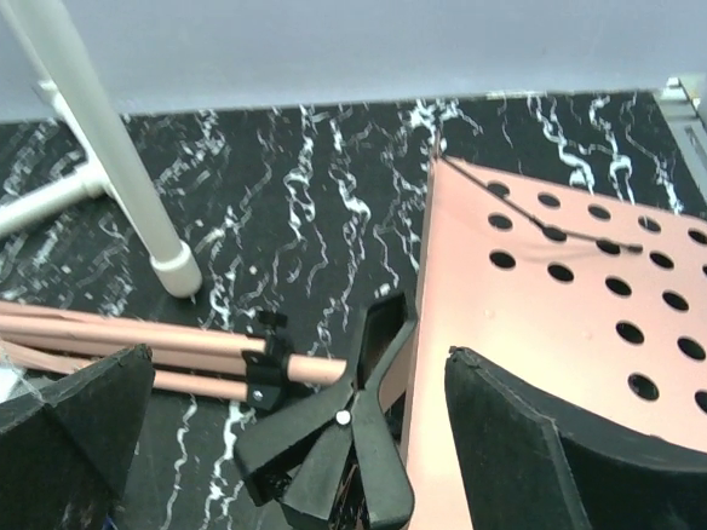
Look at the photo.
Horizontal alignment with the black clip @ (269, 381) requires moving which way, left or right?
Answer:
left
